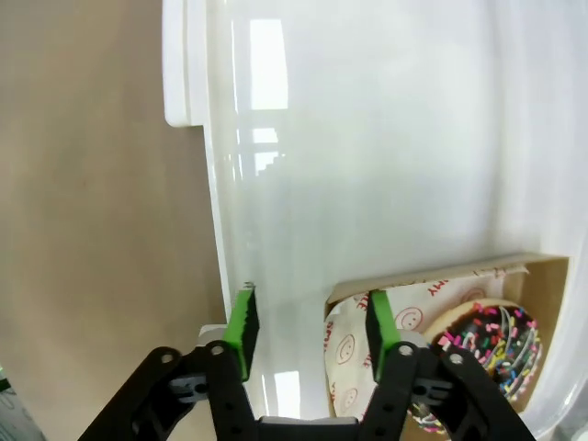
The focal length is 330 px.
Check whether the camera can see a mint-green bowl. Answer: Nope
